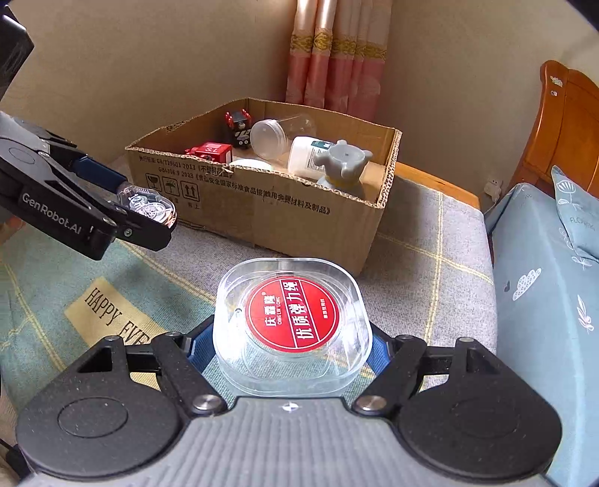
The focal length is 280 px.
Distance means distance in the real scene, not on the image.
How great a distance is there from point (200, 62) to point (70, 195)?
0.517 m

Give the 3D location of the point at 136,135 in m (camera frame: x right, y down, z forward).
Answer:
(-0.273, -0.216, 0.412)

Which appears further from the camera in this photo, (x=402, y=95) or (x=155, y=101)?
(x=402, y=95)

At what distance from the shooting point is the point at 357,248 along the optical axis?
214 millimetres

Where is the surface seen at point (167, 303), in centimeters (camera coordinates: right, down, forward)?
(-9.8, 3.7, 20.8)

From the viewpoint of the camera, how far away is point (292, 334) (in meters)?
0.111

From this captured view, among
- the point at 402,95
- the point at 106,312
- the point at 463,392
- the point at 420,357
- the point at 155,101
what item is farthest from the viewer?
the point at 402,95

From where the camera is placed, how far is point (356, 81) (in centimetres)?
80.0

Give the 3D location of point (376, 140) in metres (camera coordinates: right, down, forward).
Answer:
(0.130, -0.173, 0.377)

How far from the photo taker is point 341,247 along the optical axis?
0.721 ft

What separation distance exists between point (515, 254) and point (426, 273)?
0.788m

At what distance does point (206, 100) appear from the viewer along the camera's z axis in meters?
0.525

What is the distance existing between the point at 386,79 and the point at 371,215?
1.266 meters

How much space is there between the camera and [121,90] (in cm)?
33.5

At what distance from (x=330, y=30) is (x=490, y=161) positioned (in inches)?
39.87

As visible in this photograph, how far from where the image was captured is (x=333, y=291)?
5.06 inches

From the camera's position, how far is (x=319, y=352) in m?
0.107

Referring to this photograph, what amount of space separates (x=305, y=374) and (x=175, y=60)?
1.808 ft

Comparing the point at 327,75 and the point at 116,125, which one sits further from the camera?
the point at 327,75

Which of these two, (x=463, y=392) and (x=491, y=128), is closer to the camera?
(x=463, y=392)

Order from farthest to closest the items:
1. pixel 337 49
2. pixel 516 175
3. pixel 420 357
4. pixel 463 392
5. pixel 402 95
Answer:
pixel 402 95
pixel 516 175
pixel 337 49
pixel 420 357
pixel 463 392

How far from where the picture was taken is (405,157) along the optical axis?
4.183 feet

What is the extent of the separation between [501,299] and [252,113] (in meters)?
0.888
